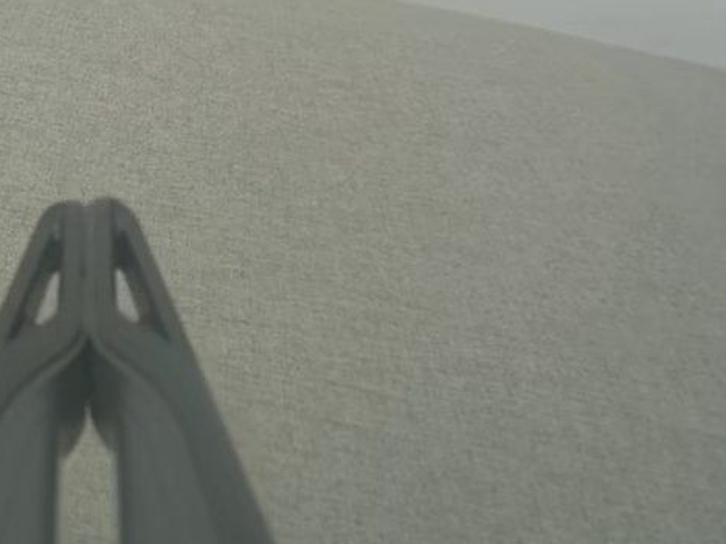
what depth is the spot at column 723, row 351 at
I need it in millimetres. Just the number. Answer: 309
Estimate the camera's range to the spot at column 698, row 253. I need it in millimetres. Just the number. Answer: 349
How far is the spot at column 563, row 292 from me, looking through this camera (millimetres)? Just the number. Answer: 302
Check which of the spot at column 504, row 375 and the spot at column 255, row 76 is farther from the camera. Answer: spot at column 255, row 76
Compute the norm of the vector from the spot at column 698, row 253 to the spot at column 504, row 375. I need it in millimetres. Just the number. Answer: 126
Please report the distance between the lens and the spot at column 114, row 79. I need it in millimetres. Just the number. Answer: 305
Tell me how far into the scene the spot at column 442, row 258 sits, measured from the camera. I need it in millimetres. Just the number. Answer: 292
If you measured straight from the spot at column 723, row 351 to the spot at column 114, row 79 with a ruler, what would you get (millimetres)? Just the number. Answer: 242
